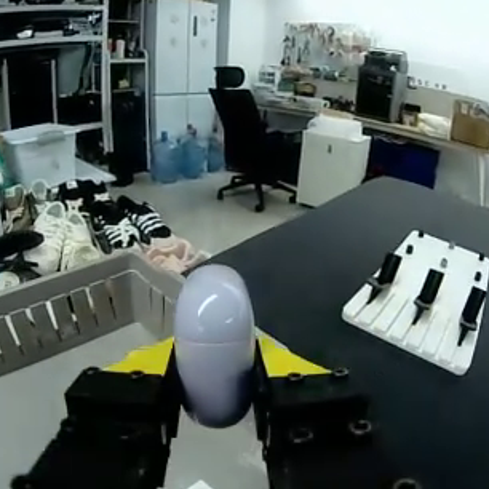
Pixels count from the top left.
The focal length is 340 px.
1. From this photo, how wide is the case?
A. 0.2 in
B. 2.1 in
C. 0.4 in
D. 1.0 in
D. 1.0 in
2. What's the depth to the case?
A. 2.2 in
B. 3.7 in
C. 6.2 in
B. 3.7 in
